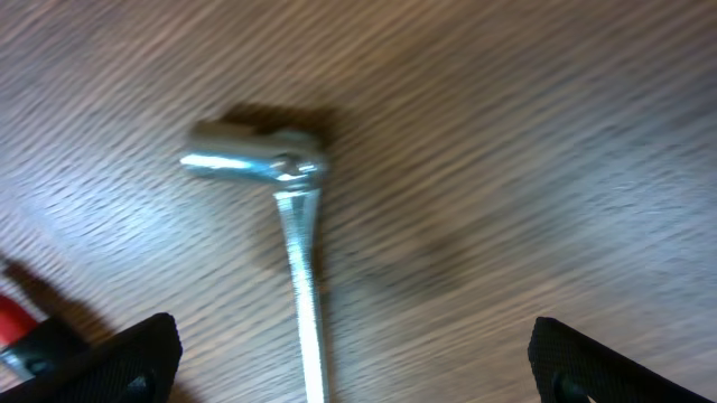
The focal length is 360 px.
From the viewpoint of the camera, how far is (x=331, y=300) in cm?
12.4

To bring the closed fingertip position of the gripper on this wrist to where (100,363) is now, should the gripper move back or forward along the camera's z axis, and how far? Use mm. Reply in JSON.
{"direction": "back", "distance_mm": 28}

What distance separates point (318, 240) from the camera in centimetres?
11.6

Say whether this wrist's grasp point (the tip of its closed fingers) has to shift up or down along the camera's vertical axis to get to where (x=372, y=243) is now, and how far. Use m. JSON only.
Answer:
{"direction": "up", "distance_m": 0.021}

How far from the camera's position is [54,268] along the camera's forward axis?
0.126 m

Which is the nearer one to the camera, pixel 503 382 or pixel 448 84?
pixel 448 84

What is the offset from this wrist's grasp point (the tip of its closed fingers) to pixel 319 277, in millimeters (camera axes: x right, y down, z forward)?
(-12, -9, 26)

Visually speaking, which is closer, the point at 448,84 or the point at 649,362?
the point at 448,84

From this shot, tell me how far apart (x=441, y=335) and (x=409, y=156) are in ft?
0.211

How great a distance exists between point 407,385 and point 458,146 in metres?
0.090

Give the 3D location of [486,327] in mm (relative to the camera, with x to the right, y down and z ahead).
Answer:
(45, 43, 123)

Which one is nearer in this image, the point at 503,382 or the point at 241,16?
the point at 241,16

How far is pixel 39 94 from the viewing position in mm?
107

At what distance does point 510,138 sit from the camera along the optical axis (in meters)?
0.103

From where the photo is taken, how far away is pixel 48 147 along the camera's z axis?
4.40 inches

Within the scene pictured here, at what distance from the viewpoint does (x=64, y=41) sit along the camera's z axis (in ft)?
0.334

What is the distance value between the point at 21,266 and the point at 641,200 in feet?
0.671

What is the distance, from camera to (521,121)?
0.101m

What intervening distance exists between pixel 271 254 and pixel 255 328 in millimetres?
31

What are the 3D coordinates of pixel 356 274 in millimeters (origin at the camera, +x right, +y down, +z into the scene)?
(1, 25, 120)

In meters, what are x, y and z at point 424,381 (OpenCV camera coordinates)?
(0.025, 0.066, 0.132)

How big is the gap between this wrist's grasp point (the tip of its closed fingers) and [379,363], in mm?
44

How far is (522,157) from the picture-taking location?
104 millimetres

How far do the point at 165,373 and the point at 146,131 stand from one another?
0.068 m

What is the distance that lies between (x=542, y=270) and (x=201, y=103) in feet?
0.382
